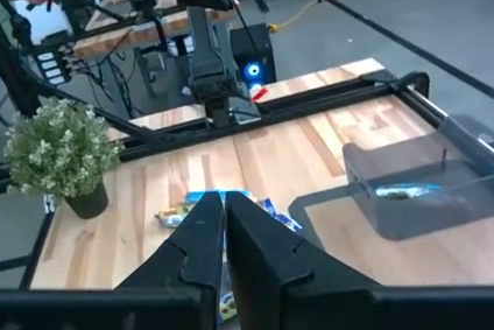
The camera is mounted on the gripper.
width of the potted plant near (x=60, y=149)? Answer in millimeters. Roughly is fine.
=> About 166 mm.
